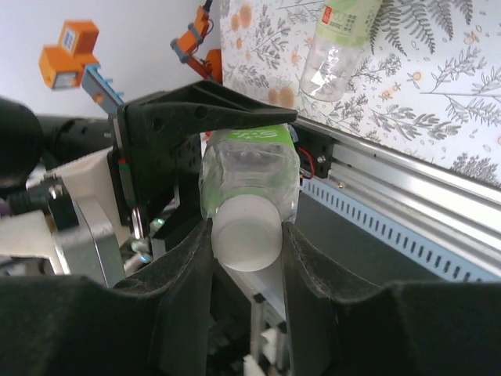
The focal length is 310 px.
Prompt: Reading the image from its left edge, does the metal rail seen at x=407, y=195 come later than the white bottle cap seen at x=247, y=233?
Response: yes

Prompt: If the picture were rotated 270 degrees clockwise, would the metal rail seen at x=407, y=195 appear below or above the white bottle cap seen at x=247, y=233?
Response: above

